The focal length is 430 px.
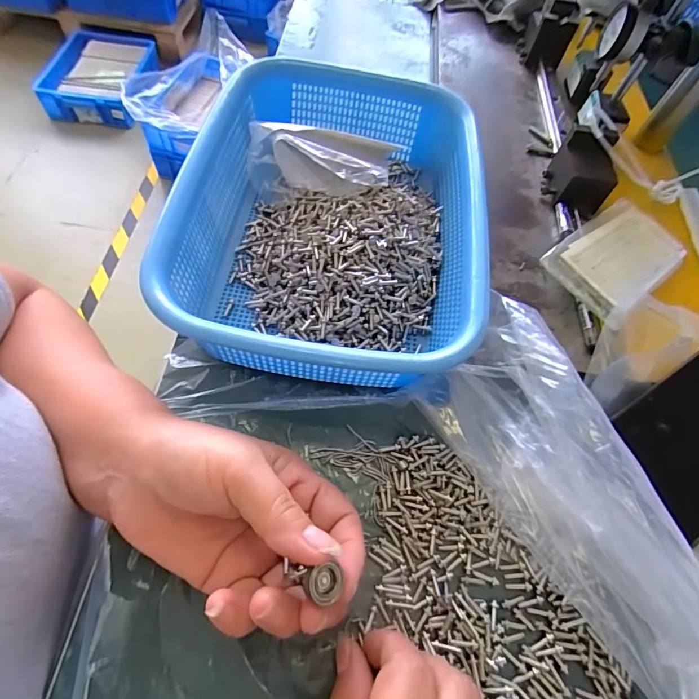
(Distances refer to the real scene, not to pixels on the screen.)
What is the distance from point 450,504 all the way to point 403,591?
2.23 inches

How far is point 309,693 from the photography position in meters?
0.21

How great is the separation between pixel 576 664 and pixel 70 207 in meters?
1.67

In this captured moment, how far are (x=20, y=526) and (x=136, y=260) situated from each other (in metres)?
1.25

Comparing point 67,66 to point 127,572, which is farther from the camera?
point 67,66

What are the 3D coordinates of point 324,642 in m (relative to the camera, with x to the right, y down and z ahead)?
(-0.013, 0.156, 0.229)

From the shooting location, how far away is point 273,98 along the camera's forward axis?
38.3cm

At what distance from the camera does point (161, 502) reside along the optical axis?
20.5cm

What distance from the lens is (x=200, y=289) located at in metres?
0.31

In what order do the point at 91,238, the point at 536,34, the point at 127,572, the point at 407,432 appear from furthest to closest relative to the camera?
the point at 91,238 > the point at 536,34 > the point at 407,432 > the point at 127,572

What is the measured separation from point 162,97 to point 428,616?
5.274 feet

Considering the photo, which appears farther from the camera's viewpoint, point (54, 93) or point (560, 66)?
point (54, 93)

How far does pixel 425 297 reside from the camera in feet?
1.09

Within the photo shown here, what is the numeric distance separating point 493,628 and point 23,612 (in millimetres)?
233

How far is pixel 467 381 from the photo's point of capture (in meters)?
0.28

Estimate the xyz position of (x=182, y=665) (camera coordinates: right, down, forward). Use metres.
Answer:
(-0.084, 0.159, 0.216)

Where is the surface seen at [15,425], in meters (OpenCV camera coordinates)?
(-0.169, 0.038, 0.217)

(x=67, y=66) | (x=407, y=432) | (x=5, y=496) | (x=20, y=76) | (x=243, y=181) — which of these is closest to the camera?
(x=5, y=496)

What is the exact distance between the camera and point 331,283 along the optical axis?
309 mm

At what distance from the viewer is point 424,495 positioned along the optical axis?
0.877 ft

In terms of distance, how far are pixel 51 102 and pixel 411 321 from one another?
1891 mm

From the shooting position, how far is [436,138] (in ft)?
1.29

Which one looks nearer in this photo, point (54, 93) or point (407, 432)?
point (407, 432)
